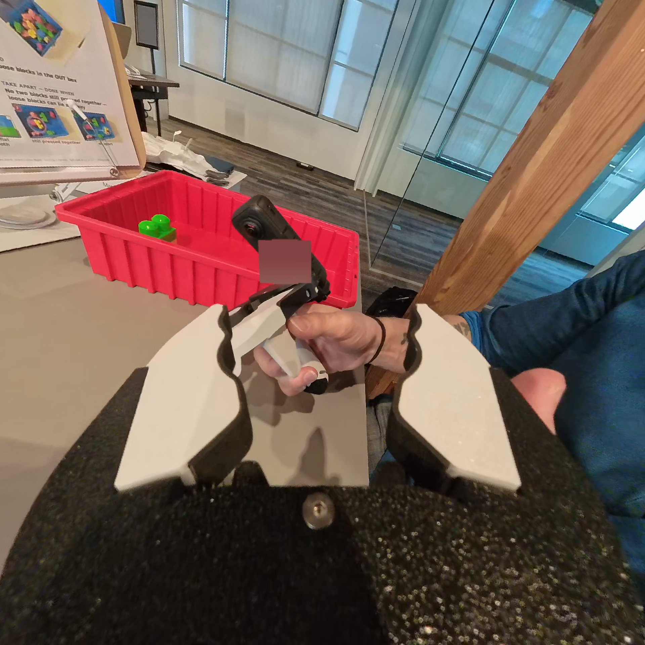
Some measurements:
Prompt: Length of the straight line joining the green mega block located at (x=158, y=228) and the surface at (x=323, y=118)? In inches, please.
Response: 199.1 in

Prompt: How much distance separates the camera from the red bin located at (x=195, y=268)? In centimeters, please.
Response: 39.2 cm

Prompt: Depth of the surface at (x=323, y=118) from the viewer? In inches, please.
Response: 172.4 in

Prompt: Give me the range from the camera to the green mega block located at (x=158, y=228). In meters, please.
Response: 0.431 m

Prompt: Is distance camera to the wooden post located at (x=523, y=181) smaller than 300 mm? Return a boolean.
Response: false

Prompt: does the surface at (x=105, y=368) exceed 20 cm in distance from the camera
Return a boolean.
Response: true

